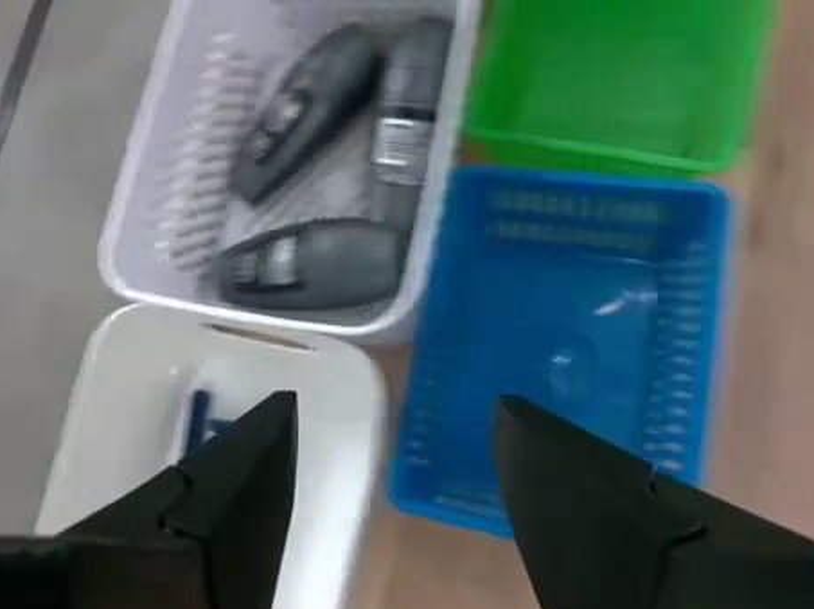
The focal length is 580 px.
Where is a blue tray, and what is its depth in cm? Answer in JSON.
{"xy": [579, 279], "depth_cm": 28.6}
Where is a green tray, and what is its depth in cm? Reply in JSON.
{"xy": [615, 81], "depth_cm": 30.4}
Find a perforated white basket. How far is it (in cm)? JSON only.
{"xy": [230, 44], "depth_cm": 32.4}
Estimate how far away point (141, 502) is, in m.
0.066
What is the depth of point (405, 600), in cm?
27.8
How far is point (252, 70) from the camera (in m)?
0.342
